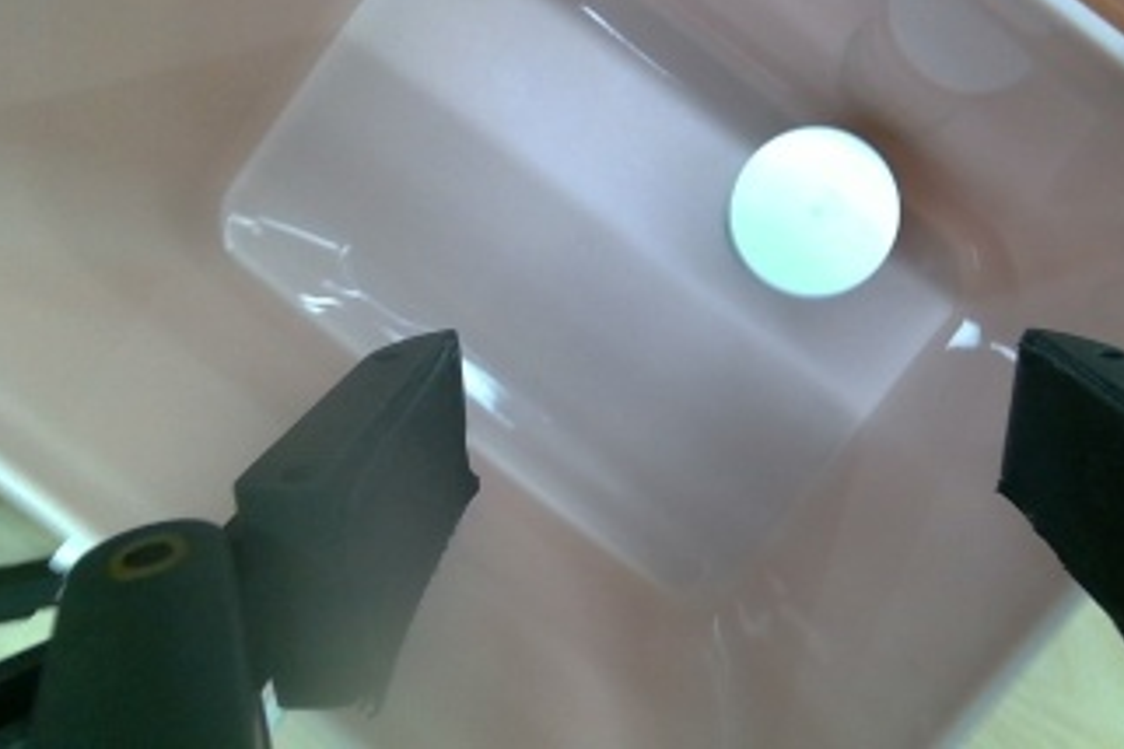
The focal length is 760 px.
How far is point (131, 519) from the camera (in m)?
0.132
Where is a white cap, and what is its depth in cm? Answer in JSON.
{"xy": [810, 215], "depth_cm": 17.9}
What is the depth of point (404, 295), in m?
0.242
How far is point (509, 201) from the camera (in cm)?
23.8
